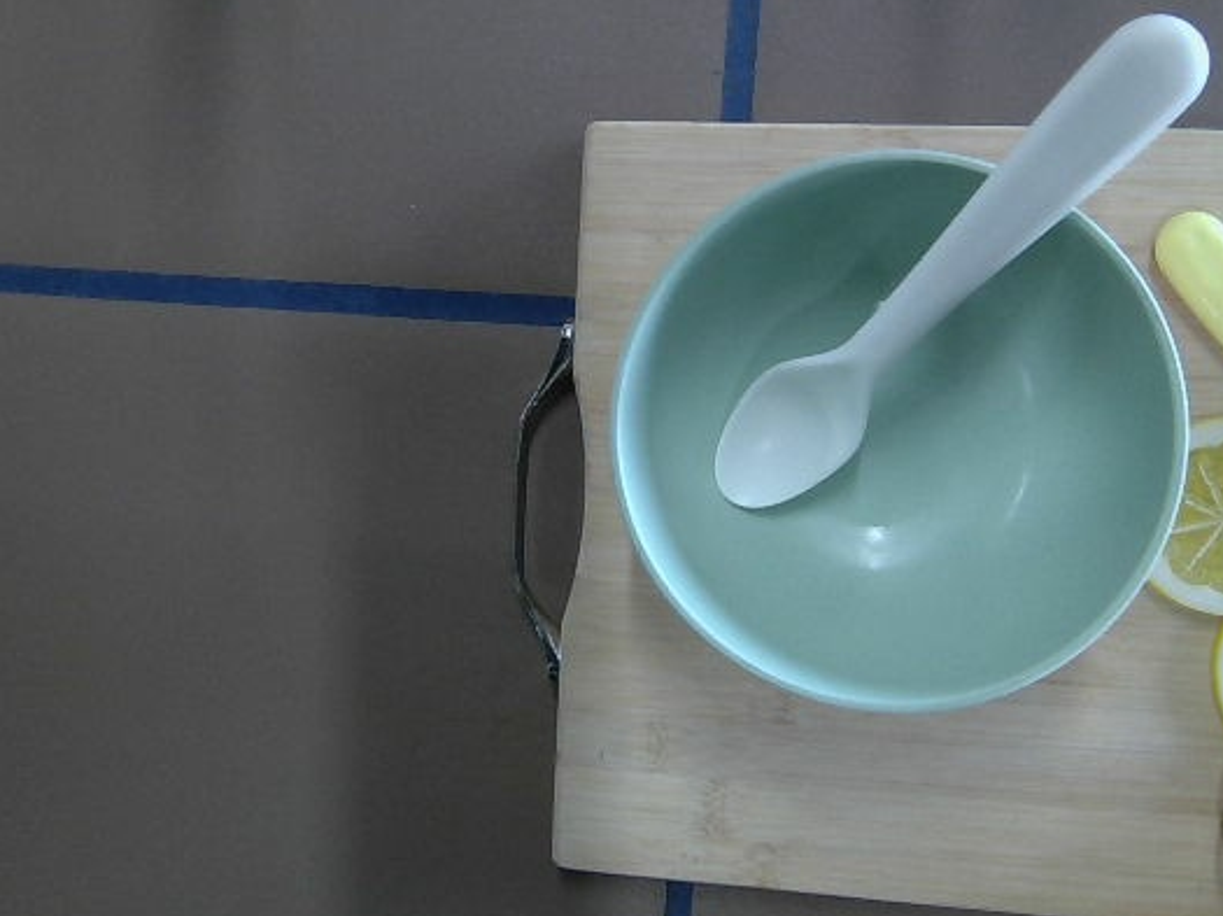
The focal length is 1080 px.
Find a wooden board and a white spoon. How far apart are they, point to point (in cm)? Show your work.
Wooden board: pixel (1070, 800), depth ≈ 33.1 cm
White spoon: pixel (795, 427), depth ≈ 30.1 cm
Offset across the image ≈ 14.6 cm
Depth offset = 33.1 − 30.1 = 3.0 cm
Distance = √(offset across the image² + depth offset²) = √(14.6² + 3.0²) = 14.9 cm
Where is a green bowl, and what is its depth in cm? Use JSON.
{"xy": [993, 527], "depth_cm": 29.4}
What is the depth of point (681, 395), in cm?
29.6
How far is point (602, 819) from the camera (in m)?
0.345
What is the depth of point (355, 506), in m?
0.366
